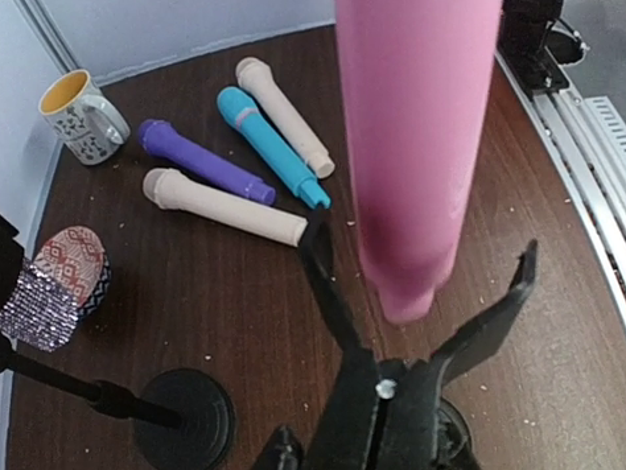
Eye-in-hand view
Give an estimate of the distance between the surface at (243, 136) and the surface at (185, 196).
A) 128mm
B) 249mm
A
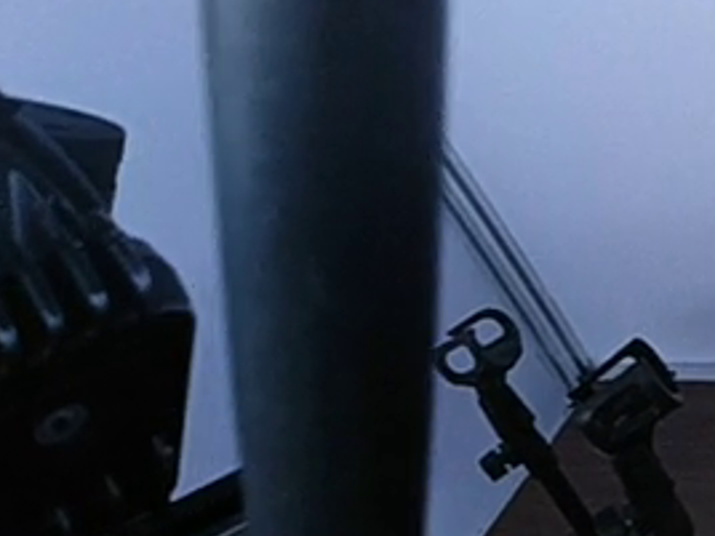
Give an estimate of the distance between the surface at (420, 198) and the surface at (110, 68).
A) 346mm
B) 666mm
B
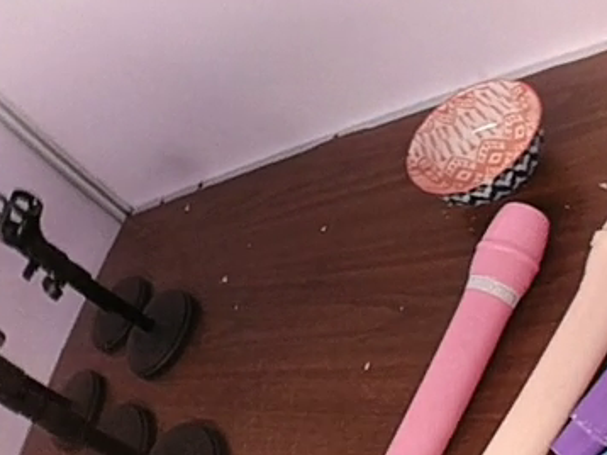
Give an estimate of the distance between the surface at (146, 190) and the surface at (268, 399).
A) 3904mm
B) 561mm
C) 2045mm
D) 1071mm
B
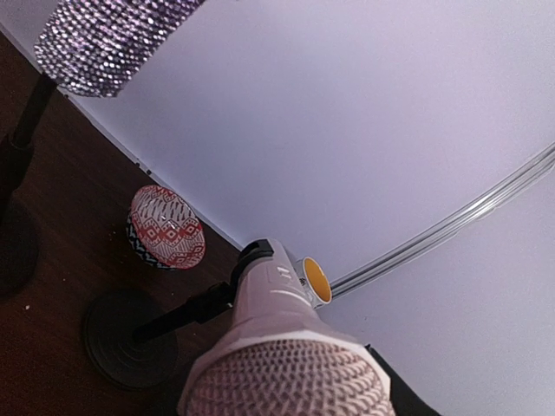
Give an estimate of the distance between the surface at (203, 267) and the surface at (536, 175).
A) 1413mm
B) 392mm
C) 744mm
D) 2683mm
C
